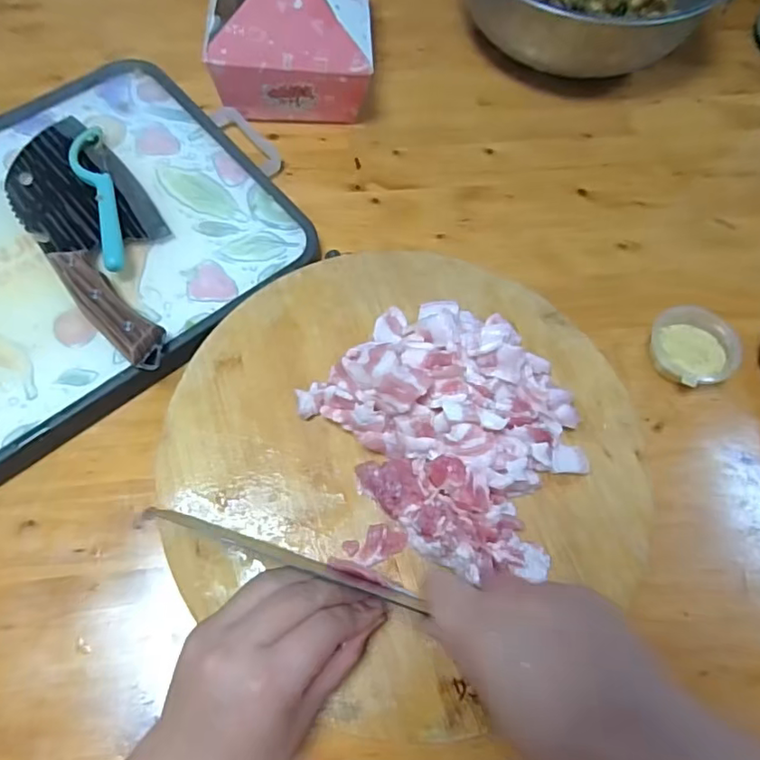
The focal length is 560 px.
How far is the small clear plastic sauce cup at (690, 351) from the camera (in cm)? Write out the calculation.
Opposite edges: (649, 347), (741, 347)
Real size ~ 7.0 cm
Size in pixels = 741 - 649 = 92 px
Depth = focal length * real size / size in pixels = 560 * 7.0 / 92 = 42.6 cm
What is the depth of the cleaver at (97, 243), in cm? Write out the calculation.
Opposite edges: (27, 142), (165, 343)
Real size ~ 18.9 cm
Size in pixels = sqrt((165 - 27)**2 + (343 - 142)**2) = 244 px
Depth = focal length * real size / size in pixels = 560 * 18.9 / 244 = 43.4 cm
